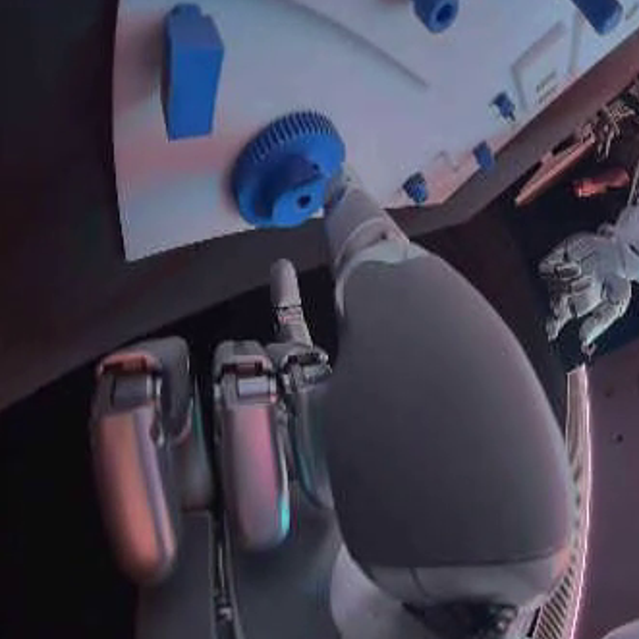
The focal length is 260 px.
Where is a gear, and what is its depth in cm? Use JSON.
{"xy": [290, 168], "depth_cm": 11.1}
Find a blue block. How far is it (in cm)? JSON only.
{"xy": [192, 68], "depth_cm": 4.2}
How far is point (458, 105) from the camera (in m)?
0.161
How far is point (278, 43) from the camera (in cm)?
6.8
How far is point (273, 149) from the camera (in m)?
0.103
